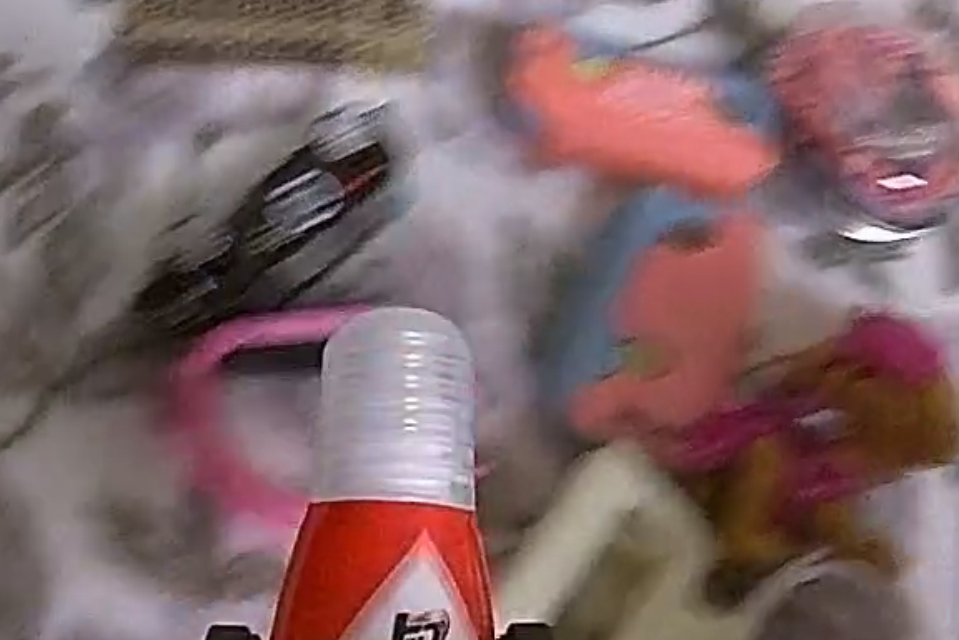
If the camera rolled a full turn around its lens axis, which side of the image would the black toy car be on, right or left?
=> left
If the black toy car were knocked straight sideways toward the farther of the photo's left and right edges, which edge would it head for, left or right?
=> right
